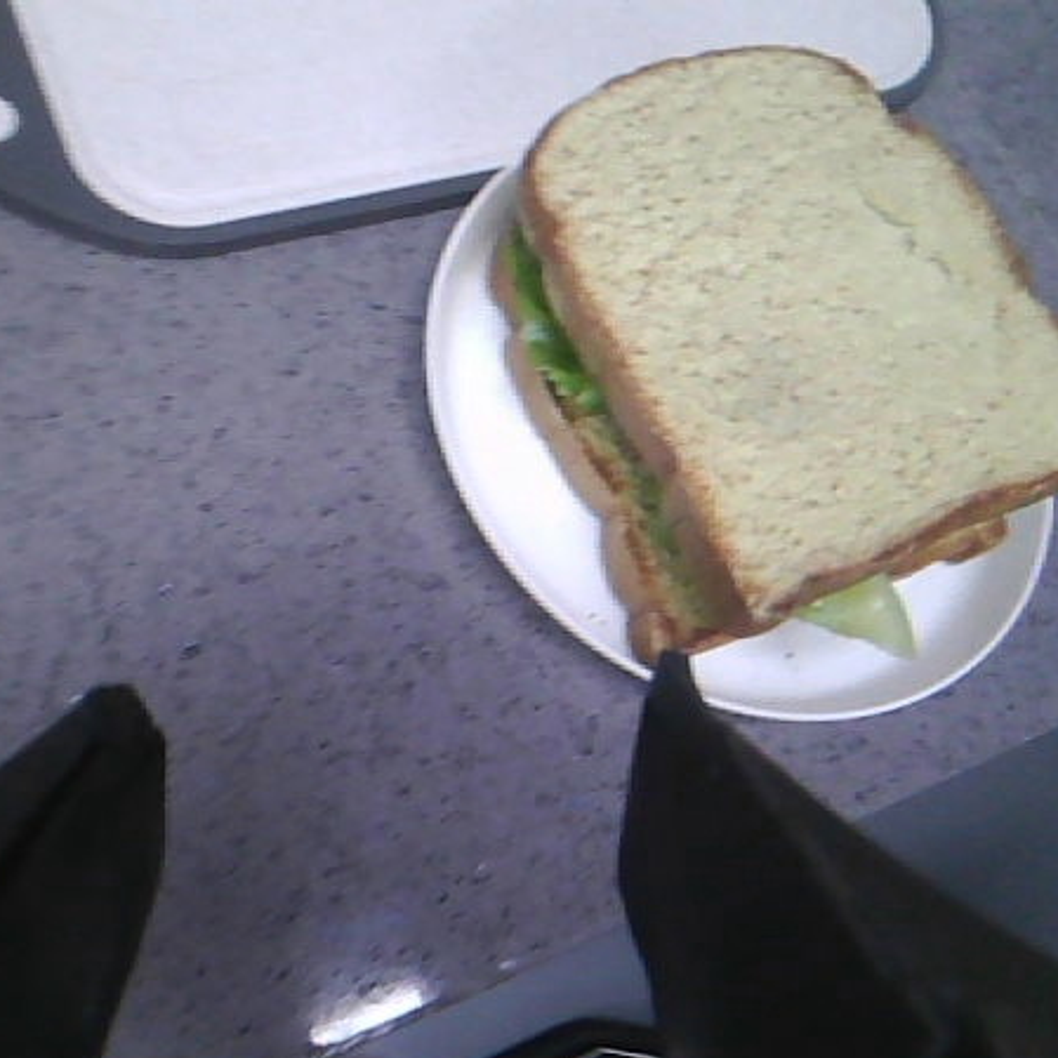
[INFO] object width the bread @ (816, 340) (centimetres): 10.9
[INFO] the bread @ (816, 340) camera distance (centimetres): 27.2
